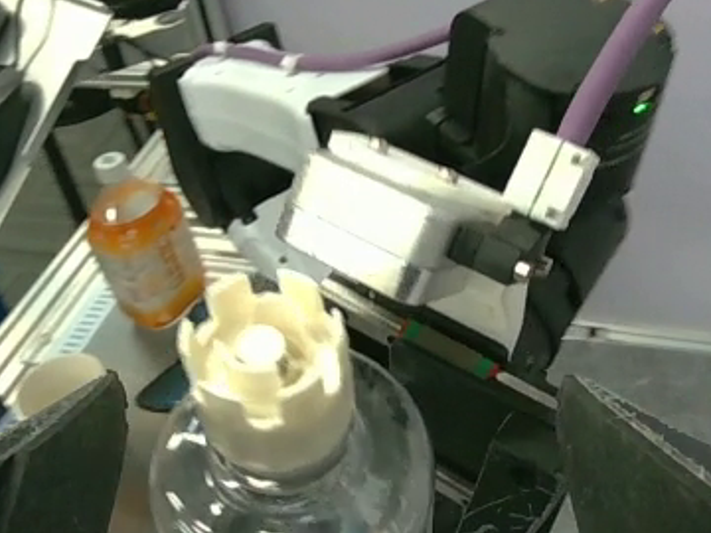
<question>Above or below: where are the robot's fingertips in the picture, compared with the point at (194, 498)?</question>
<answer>above</answer>
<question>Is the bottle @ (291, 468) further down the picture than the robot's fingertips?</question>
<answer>yes</answer>
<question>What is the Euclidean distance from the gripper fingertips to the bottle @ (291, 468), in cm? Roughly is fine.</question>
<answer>around 2 centimeters</answer>
